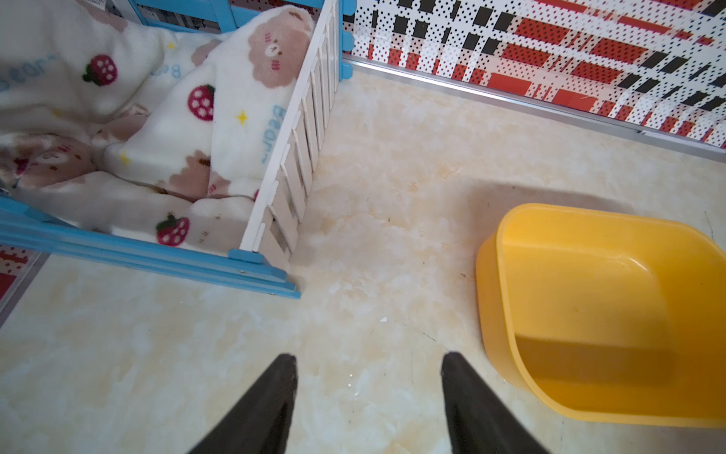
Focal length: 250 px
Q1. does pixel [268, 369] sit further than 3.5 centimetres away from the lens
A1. yes

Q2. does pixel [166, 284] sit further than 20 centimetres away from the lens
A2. yes

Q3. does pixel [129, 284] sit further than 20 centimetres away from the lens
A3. yes

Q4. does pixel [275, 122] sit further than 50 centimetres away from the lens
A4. no

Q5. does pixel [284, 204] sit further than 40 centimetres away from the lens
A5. no

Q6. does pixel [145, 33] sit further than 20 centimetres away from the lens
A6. yes

